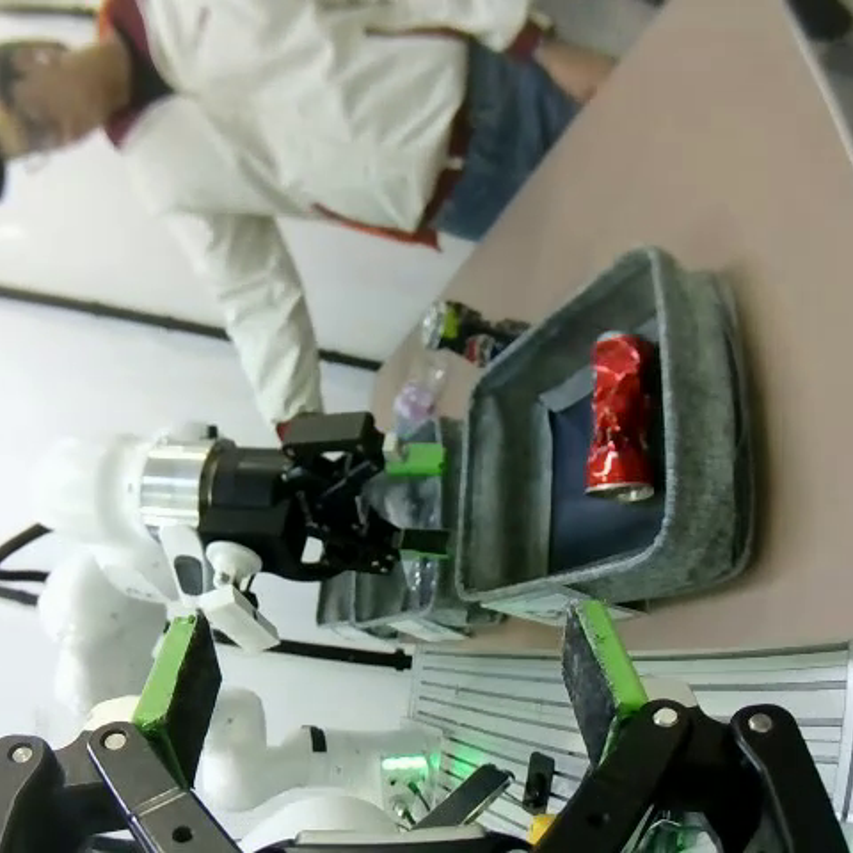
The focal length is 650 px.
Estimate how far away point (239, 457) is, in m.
0.44
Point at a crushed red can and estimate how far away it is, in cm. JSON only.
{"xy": [621, 471], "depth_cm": 42.0}
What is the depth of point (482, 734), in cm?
90.4
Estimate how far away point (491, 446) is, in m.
0.61
